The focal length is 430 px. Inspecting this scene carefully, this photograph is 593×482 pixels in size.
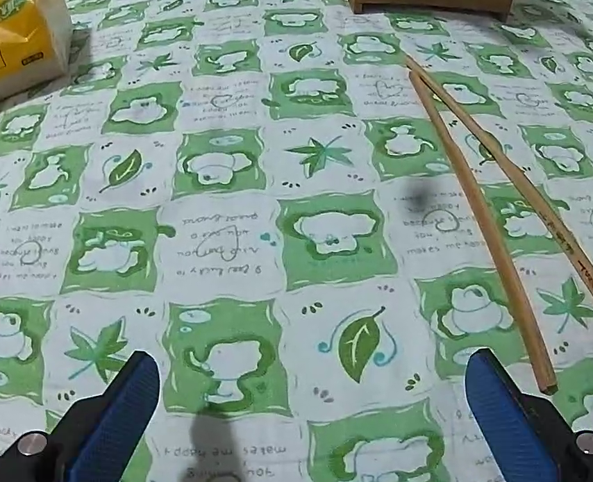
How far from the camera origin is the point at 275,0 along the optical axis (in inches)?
12.00

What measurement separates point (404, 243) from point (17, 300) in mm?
168

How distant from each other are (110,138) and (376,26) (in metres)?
0.201

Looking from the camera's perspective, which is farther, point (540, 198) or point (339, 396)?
point (540, 198)

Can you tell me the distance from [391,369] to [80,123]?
0.697ft

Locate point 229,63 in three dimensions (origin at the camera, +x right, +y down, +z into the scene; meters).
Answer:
(-0.043, -0.112, 0.252)

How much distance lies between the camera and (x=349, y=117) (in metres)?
0.218

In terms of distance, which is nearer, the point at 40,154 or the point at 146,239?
the point at 146,239

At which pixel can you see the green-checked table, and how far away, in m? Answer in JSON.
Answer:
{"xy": [243, 199], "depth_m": 0.186}

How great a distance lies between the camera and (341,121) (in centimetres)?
21.6

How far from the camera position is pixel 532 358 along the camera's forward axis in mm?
138

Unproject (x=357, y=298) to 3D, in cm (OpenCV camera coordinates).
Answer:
(2.3, 2.2, 15.8)

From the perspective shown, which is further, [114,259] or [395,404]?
[114,259]

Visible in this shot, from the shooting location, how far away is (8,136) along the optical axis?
0.725 feet

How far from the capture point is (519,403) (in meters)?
0.083

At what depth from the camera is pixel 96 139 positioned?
8.36 inches

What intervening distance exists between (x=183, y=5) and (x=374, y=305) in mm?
293

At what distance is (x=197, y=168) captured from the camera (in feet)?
0.647
